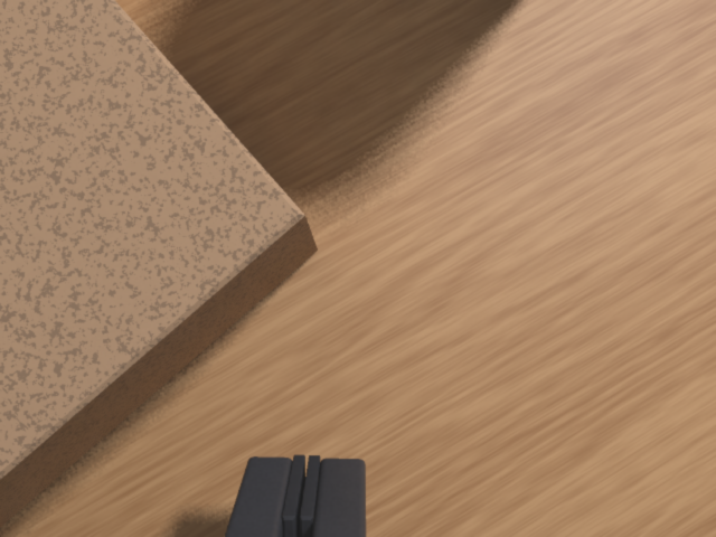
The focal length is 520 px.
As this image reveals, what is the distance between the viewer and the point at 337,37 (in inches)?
6.12

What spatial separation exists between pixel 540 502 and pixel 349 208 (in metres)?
0.102

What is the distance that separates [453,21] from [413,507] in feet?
0.475

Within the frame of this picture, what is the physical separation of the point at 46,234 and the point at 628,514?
165 mm

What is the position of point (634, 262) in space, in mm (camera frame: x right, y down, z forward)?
(83, -2, 155)

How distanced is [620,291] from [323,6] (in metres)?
0.124

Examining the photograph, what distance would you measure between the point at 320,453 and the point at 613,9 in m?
0.161

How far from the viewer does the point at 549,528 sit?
15.0cm

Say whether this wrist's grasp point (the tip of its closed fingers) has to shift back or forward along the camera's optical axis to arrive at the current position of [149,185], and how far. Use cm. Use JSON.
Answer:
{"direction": "back", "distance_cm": 2.6}

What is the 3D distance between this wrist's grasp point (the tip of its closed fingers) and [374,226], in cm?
7.5

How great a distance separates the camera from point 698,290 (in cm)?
15.6

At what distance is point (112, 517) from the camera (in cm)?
14.5

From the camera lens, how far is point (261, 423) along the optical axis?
14.8 cm

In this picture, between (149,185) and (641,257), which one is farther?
(641,257)

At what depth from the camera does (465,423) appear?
0.150 meters

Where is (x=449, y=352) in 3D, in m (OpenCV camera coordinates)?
(0.027, 0.025, 0.151)

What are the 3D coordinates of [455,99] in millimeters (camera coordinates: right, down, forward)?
(30, -51, 156)

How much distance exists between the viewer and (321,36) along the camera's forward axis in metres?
0.155

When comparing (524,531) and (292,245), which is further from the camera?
(524,531)

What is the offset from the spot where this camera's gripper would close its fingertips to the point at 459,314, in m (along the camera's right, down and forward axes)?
(0.041, -0.035, 0.041)

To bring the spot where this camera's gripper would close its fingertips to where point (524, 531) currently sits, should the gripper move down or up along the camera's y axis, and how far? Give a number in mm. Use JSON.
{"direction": "down", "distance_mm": 28}

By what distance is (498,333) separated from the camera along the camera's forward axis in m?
0.152

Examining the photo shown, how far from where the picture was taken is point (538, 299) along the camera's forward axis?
0.504ft

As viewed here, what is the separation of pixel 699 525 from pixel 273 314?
0.458 ft

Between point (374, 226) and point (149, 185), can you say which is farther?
point (374, 226)
